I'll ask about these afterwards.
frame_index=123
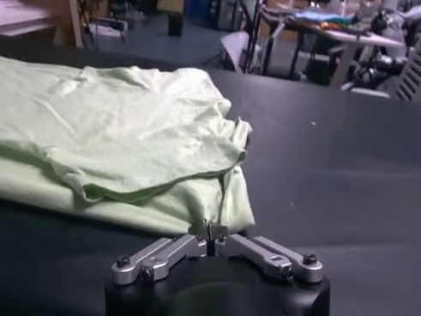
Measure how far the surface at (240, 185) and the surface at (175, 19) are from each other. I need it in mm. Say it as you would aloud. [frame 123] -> five thousand two hundred eighty-two millimetres
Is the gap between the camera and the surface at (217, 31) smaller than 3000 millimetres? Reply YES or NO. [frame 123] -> NO
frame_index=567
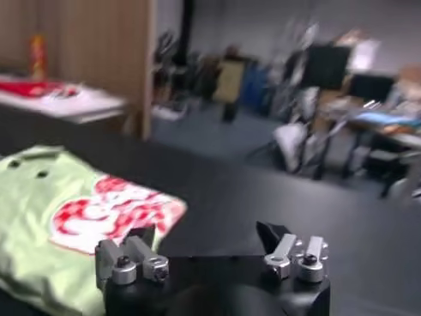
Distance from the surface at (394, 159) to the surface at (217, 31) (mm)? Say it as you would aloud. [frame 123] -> six thousand eighteen millimetres
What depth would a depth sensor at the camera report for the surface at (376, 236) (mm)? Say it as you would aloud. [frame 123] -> two hundred sixty-nine millimetres
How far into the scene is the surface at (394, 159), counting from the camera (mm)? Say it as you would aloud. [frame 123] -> four hundred two millimetres
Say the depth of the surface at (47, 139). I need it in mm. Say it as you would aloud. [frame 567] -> four hundred sixty millimetres
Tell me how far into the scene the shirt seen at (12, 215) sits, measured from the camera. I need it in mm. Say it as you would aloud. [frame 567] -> two hundred fifty-two millimetres
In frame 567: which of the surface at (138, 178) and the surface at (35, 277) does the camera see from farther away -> the surface at (138, 178)
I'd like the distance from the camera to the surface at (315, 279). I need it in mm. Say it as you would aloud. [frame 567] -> one hundred fifty-one millimetres
